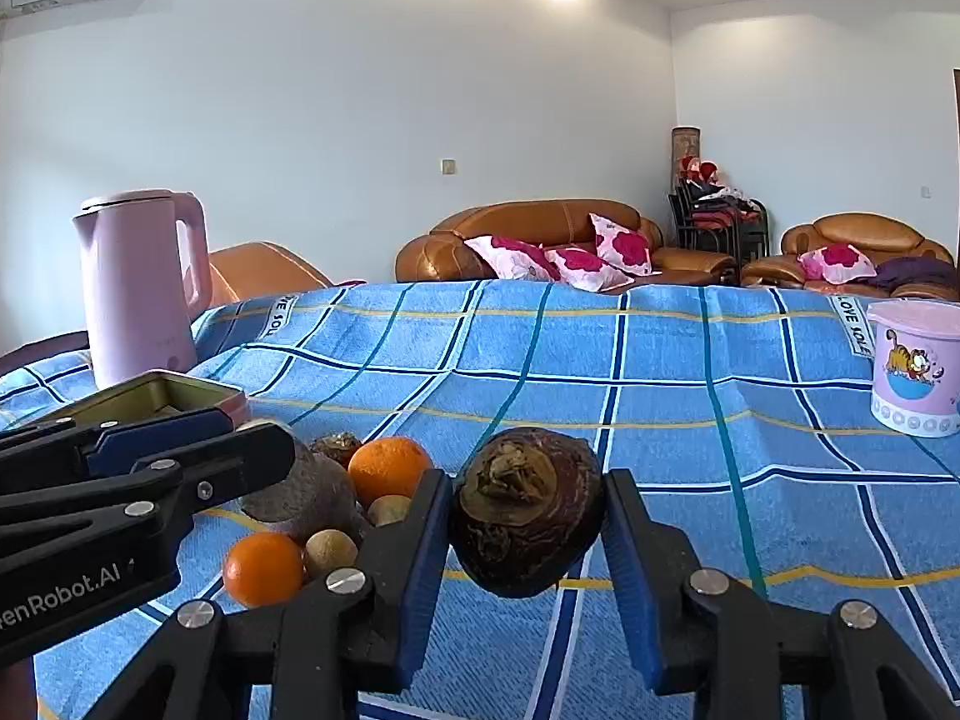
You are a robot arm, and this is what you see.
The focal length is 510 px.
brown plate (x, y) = brown plate not visible
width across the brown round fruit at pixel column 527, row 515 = 1.3 inches
